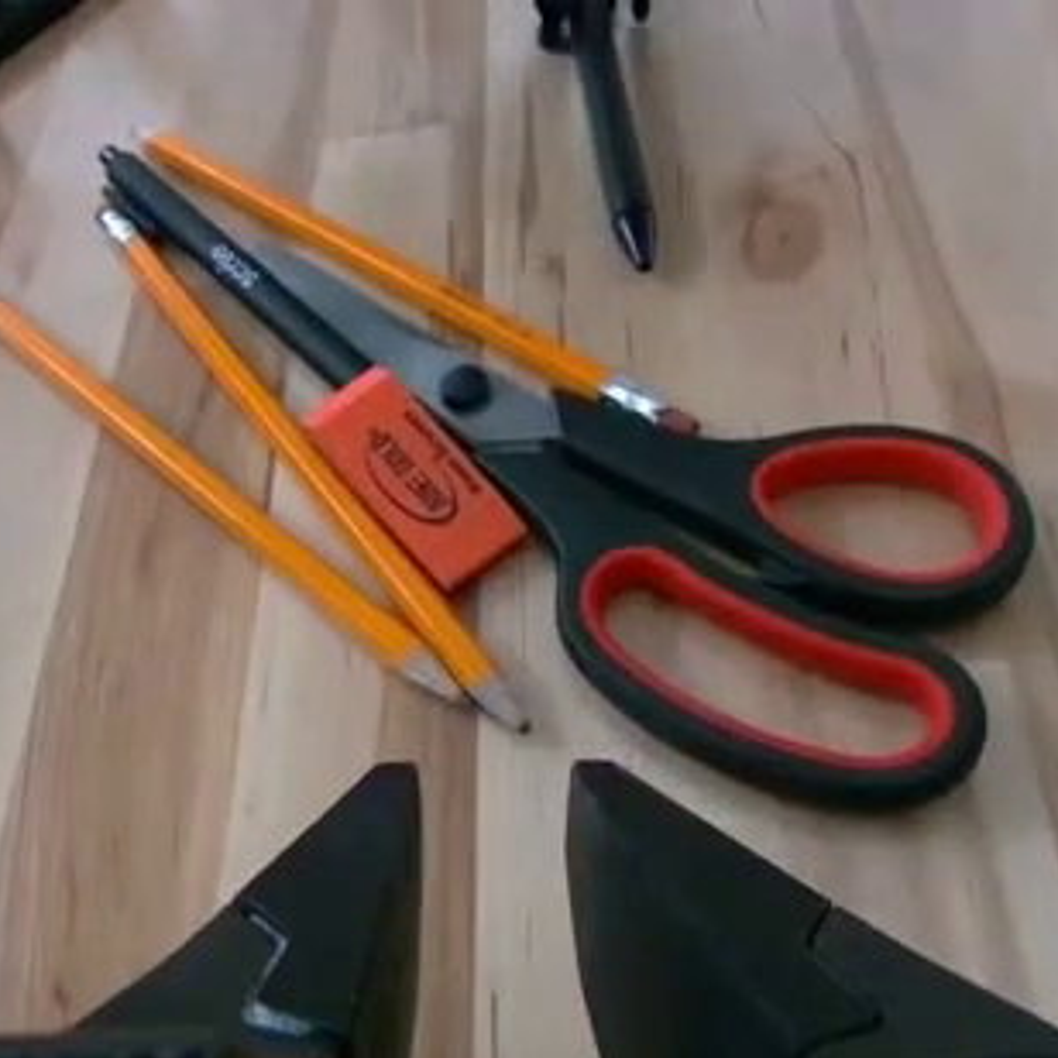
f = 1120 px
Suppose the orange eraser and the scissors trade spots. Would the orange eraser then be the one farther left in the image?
no
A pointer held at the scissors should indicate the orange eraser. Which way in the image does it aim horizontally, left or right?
left
